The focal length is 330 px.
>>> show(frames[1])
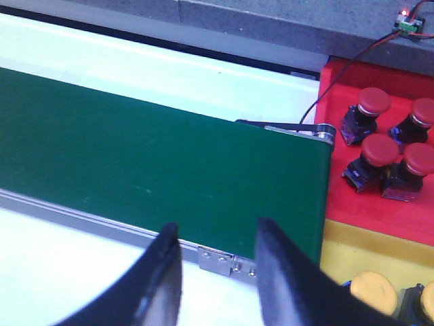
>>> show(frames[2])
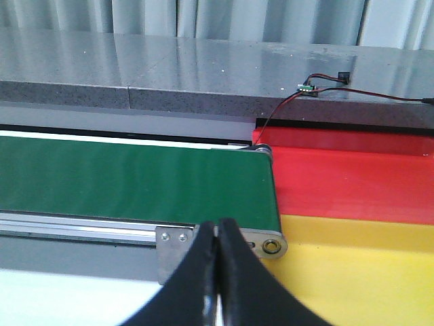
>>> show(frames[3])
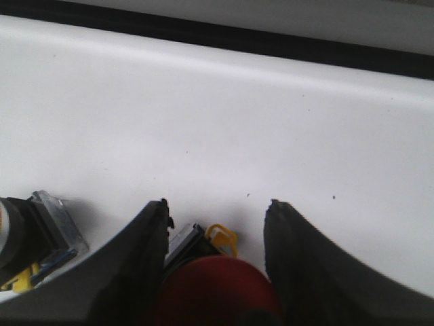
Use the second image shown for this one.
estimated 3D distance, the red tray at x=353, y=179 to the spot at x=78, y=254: 38.5 centimeters
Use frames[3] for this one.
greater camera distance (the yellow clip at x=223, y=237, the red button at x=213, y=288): the yellow clip
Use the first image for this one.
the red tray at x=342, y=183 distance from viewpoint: 41.7 centimeters
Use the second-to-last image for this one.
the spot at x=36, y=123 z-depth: 62.9 centimeters
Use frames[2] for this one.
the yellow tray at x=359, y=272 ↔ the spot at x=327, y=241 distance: 4.5 centimeters
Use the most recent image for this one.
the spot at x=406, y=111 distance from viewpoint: 18.9 centimeters
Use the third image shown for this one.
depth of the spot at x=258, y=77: 19.8 centimeters
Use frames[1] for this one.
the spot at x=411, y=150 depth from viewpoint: 35.6 centimeters
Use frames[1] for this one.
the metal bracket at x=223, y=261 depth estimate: 30.8 centimeters
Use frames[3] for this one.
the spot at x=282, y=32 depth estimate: 19.9 centimeters
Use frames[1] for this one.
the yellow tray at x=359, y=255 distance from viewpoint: 37.1 centimeters
